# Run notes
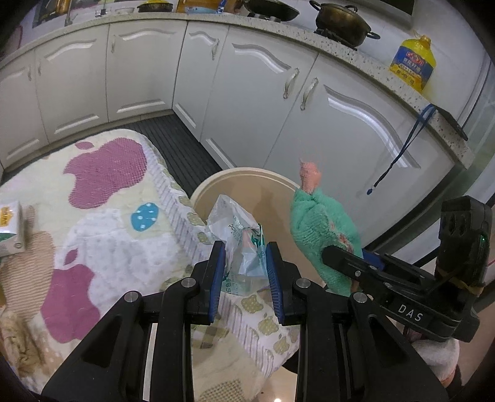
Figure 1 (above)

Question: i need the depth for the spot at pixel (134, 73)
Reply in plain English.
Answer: The depth at the spot at pixel (134, 73) is 0.79 m.

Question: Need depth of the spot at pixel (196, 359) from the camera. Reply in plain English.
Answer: Measured from the camera, the spot at pixel (196, 359) is 0.11 m away.

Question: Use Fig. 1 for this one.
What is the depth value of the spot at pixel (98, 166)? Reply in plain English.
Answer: Looking through the camera, the spot at pixel (98, 166) is about 0.20 m away.

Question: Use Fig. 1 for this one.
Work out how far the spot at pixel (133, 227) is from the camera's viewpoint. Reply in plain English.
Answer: The estimated depth of the spot at pixel (133, 227) from the camera is 0.17 m.

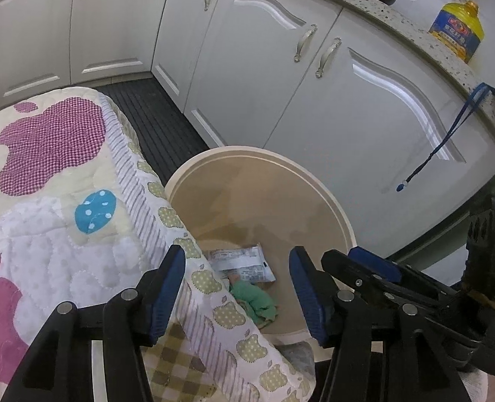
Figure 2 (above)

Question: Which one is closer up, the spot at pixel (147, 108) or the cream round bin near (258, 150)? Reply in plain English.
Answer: Between the spot at pixel (147, 108) and the cream round bin near (258, 150), the one more in the foreground is the cream round bin near (258, 150).

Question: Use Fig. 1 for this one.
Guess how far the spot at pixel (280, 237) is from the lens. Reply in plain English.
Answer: The depth of the spot at pixel (280, 237) is 0.47 m.

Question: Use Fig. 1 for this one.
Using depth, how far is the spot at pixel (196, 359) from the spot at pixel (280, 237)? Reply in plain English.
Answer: The spot at pixel (196, 359) and the spot at pixel (280, 237) are 0.38 m apart.

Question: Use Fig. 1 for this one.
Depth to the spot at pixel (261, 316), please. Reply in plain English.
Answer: Seen from the camera, the spot at pixel (261, 316) lies at a depth of 0.15 m.

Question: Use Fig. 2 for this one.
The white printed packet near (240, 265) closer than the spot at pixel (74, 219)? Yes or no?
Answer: No.

